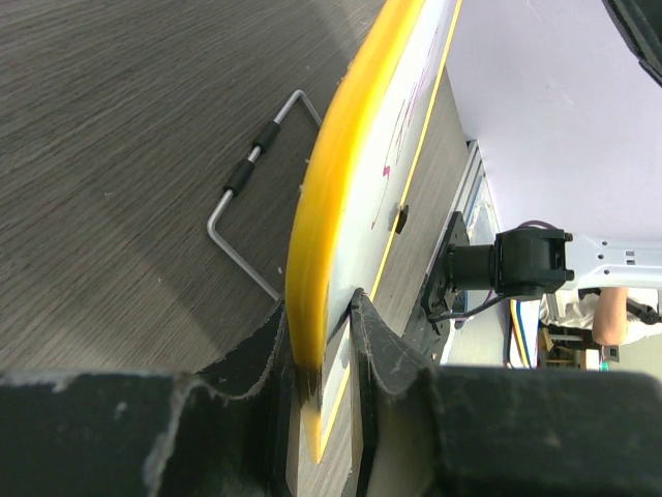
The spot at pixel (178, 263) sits 22 centimeters from the camera.
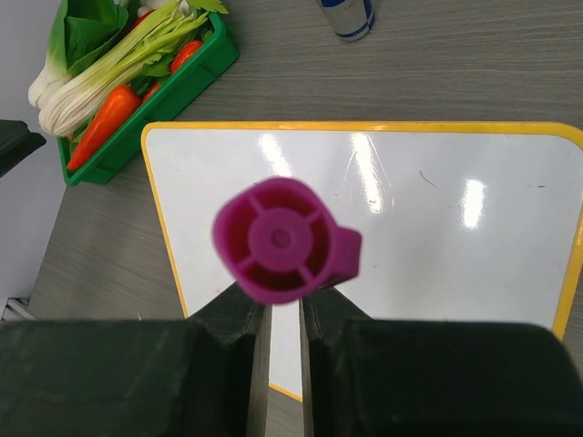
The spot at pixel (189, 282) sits 39 centimeters from the camera.
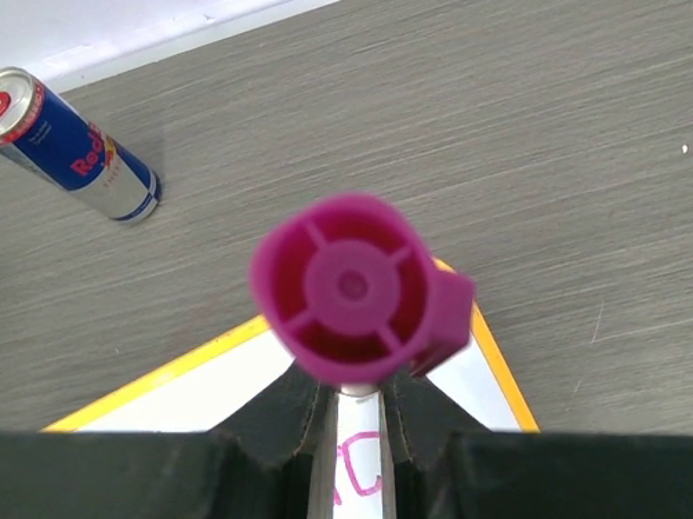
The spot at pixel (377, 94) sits 42 centimeters from the camera.
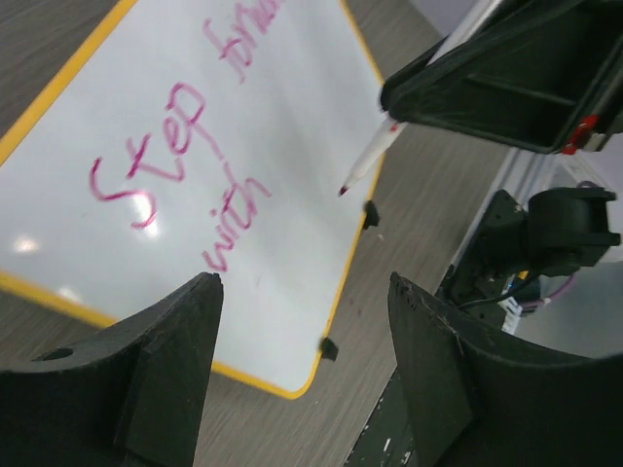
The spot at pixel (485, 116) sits 18 centimeters from the camera.
